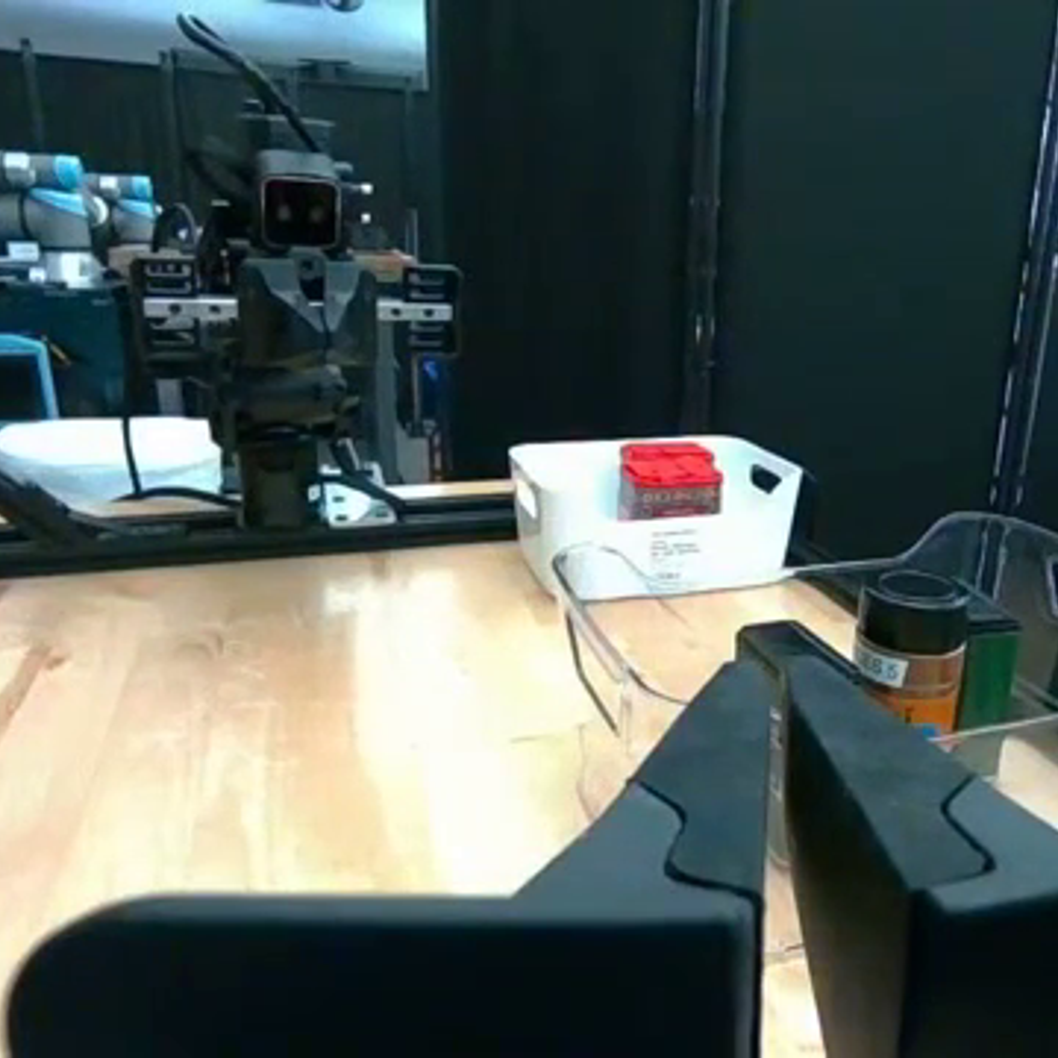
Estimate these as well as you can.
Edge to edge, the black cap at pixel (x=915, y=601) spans 1.6 in.
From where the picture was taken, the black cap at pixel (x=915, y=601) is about 14.9 in away.
